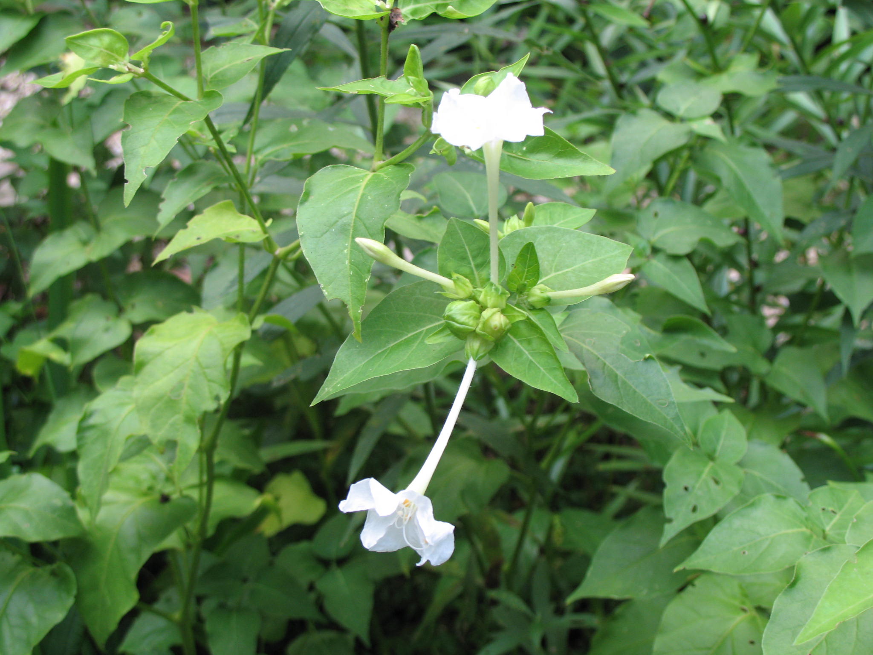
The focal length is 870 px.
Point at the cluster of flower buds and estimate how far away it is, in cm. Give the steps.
Pixel: (478, 320)
Edge pixels: (464, 352), (496, 285)
Size in pixels = √((496 - 464)² + (352 - 285)²) = 74 px
Real size ≈ 2.1 cm
Depth = focal length · real size / size in pixels = 870 · 2.1 / 74 = 24.7 cm
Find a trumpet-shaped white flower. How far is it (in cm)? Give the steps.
Pixel: (409, 503)
Edge pixels: (385, 552), (474, 361)
Size in pixels = √((474 - 385)² + (552 - 361)²) = 211 px
Real size ≈ 5.6 cm
Depth = focal length · real size / size in pixels = 870 · 5.6 / 211 = 23.1 cm
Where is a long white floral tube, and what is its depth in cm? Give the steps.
Pixel: (444, 432)
Edge pixels: (418, 492), (474, 360)
Size in pixels = √((474 - 418)² + (492 - 360)²) = 143 px
Real size ≈ 3.9 cm
Depth = focal length · real size / size in pixels = 870 · 3.9 / 143 = 23.7 cm
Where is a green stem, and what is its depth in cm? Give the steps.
Pixel: (382, 99)
Edge pixels: (376, 164), (385, 15)
Size in pixels = √((385 - 376)² + (164 - 15)²) = 149 px
Real size ≈ 4.7 cm
Depth = focal length · real size / size in pixels = 870 · 4.7 / 149 = 27.4 cm
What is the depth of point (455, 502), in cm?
38.1
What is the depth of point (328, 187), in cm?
26.6
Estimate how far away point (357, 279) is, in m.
0.246
